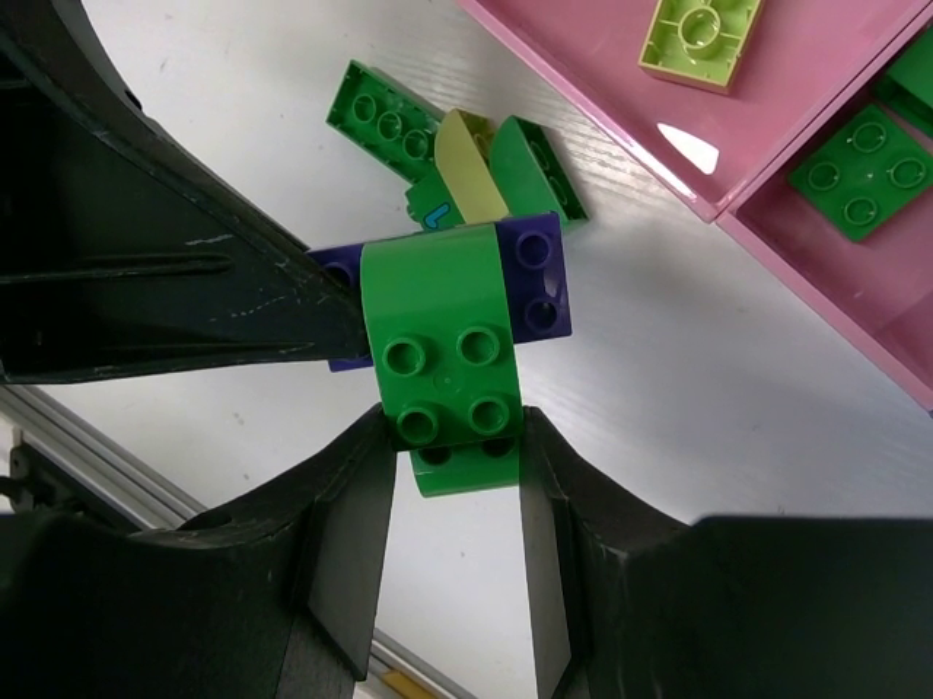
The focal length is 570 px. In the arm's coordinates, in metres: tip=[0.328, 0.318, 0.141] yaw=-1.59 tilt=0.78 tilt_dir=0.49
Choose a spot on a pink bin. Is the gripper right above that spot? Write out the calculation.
Pink bin: pixel (613, 38)
Going straight down, the gripper lands at: (456, 418)
Error right in the picture ≈ 0.008 m
Error up in the picture ≈ 0.120 m
Picture right, in the arm's axes = (cos(yaw), sin(yaw)) = (cos(-1.59), sin(-1.59)) = (-0.019, -1.000)
Picture up, in the arm's axes = (-sin(yaw), cos(yaw)) = (1.000, -0.019)
Move = error right × picture right + error up × picture up = 0.008 × (-0.019, -1.000) + 0.120 × (1.000, -0.019) = (0.120, -0.010) m
New position = tip + move = (0.328, 0.318) + (0.120, -0.010) = (0.448, 0.308) m
Distance to move = √(0.120² + (-0.010)²) = 0.120 m
Lined up (within 0.02 m)? 0.120 ≥ 0.02, so no
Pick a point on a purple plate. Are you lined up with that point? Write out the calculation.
Purple plate: pixel (538, 270)
Going straight down, the gripper lands at: (456, 418)
Error right in the picture ≈ 0.019 m
Error up in the picture ≈ 0.038 m
Picture right, in the arm's axes = (cos(yaw), sin(yaw)) = (cos(-1.59), sin(-1.59)) = (-0.019, -1.000)
Picture up, in the arm's axes = (-sin(yaw), cos(yaw)) = (1.000, -0.019)
Move = error right × picture right + error up × picture up = 0.019 × (-0.019, -1.000) + 0.038 × (1.000, -0.019) = (0.038, -0.020) m
New position = tip + move = (0.328, 0.318) + (0.038, -0.020) = (0.366, 0.298) m
Distance to move = √(0.038² + (-0.020)²) = 0.043 m
Lined up (within 0.02 m)? 0.043 ≥ 0.02, so no
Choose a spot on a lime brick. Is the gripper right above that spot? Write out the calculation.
Lime brick: pixel (701, 38)
Going straight down, the gripper lands at: (456, 418)
Error right in the picture ≈ 0.043 m
Error up in the picture ≈ 0.113 m
Picture right, in the arm's axes = (cos(yaw), sin(yaw)) = (cos(-1.59), sin(-1.59)) = (-0.019, -1.000)
Picture up, in the arm's axes = (-sin(yaw), cos(yaw)) = (1.000, -0.019)
Move = error right × picture right + error up × picture up = 0.043 × (-0.019, -1.000) + 0.113 × (1.000, -0.019) = (0.112, -0.045) m
New position = tip + move = (0.328, 0.318) + (0.112, -0.045) = (0.440, 0.273) m
Distance to move = √(0.112² + (-0.045)²) = 0.121 m
Lined up (within 0.02 m)? 0.121 ≥ 0.02, so no
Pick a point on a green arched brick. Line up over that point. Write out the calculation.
Green arched brick: pixel (438, 342)
Going straight down, the gripper lands at: (456, 418)
Error right in the picture ≈ 0.006 m, ignoring height (the point only appears left of the landing spot because of the viewpoint)
Error up in the picture ≈ 0.024 m
Picture right, in the arm's axes = (cos(yaw), sin(yaw)) = (cos(-1.59), sin(-1.59)) = (-0.019, -1.000)
Picture up, in the arm's axes = (-sin(yaw), cos(yaw)) = (1.000, -0.019)
Move = error right × picture right + error up × picture up = 0.006 × (-0.019, -1.000) + 0.024 × (1.000, -0.019) = (0.024, -0.006) m
New position = tip + move = (0.328, 0.318) + (0.024, -0.006) = (0.352, 0.312) m
Distance to move = √(0.024² + (-0.006)²) = 0.025 m
Lined up before moving (within 0.02 m)? 0.025 ≥ 0.02, so no
